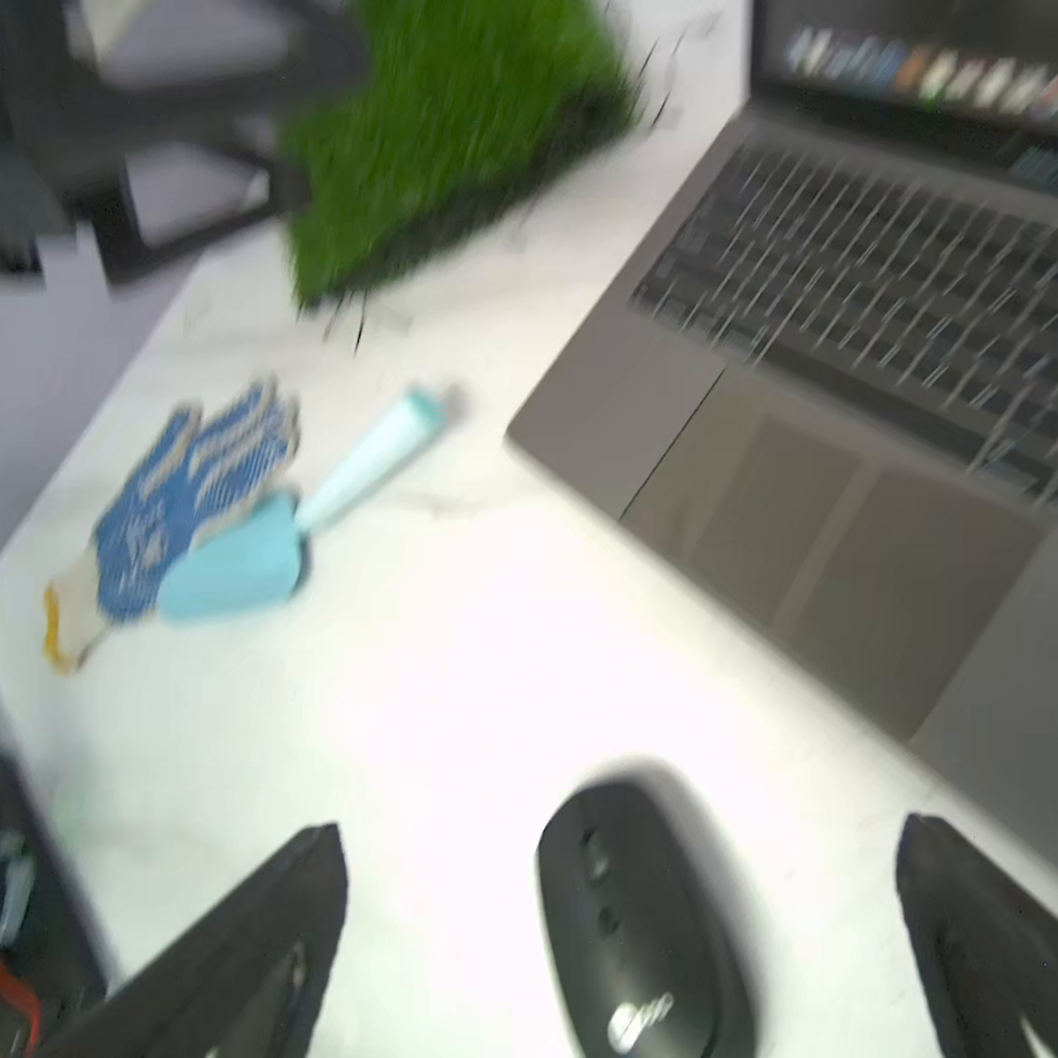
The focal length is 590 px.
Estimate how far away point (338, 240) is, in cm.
40.4
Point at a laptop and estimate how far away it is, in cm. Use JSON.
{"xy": [1010, 376], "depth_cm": 22.5}
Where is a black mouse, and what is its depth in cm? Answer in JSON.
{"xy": [640, 949], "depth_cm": 19.6}
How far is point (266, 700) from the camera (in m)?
0.322
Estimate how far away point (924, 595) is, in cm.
21.6
